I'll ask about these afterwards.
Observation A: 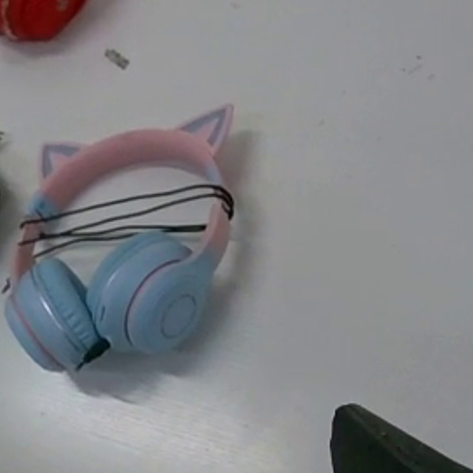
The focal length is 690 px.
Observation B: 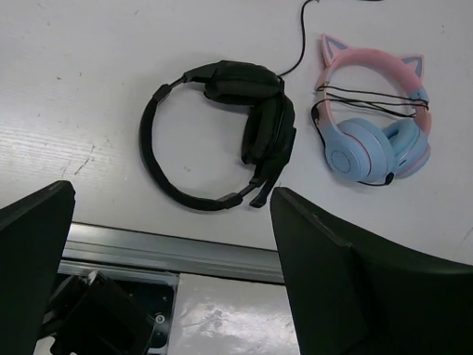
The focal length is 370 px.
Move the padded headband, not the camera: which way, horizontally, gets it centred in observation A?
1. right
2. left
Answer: 1. right
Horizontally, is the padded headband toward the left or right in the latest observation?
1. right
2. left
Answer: 1. right
